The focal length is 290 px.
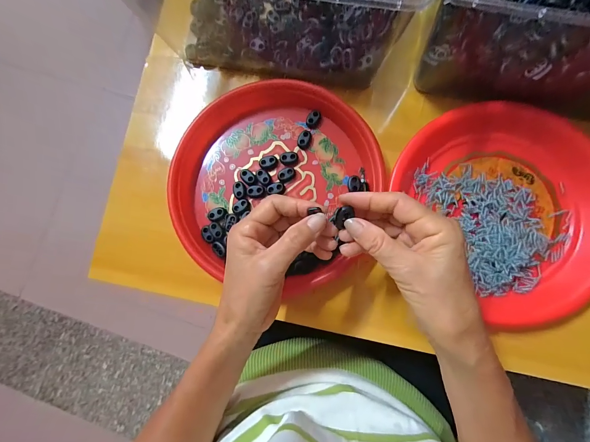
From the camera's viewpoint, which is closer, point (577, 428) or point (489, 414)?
point (489, 414)

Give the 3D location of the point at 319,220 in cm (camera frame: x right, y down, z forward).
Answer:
(2.0, -0.1, 23.7)

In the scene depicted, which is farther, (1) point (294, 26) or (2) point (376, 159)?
(1) point (294, 26)

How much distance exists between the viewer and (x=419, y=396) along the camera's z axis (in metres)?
0.339

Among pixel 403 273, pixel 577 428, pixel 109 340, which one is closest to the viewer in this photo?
pixel 403 273

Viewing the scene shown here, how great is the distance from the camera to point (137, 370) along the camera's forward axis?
2.774 feet

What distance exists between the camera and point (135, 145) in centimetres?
39.0

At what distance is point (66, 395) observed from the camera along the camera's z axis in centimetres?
85.4

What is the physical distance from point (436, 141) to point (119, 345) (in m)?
0.972

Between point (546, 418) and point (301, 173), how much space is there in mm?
848

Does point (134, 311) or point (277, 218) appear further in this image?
point (134, 311)

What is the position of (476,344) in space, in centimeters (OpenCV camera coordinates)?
(12.5, 8.5, 20.1)

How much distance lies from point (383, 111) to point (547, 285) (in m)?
0.329

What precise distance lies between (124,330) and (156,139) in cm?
70.6

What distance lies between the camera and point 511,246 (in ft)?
0.998

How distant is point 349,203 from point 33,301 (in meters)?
1.134

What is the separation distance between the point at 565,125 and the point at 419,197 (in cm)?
15.9

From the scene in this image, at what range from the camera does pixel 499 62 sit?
28.8 centimetres

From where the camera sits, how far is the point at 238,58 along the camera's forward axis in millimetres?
368

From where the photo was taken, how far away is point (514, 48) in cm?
28.1

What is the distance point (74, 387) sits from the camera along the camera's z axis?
0.857 meters

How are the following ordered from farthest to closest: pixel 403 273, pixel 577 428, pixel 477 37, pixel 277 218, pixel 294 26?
pixel 577 428 → pixel 294 26 → pixel 477 37 → pixel 277 218 → pixel 403 273

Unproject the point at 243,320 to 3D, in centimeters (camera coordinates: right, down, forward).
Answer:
(-4.0, 7.8, 22.7)
